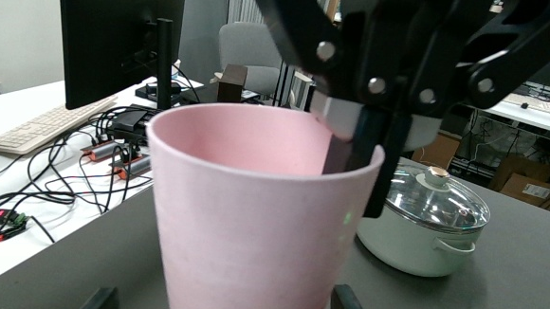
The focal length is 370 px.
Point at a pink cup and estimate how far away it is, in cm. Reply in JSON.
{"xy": [258, 227], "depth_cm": 10.8}
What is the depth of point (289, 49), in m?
0.125
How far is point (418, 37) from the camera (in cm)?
12.7
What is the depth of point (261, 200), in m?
0.104
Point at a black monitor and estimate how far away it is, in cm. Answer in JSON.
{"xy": [120, 1], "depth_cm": 85.5}
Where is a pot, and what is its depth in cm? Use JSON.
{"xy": [427, 230], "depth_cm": 66.9}
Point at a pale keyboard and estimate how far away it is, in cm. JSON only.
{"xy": [30, 136], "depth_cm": 95.2}
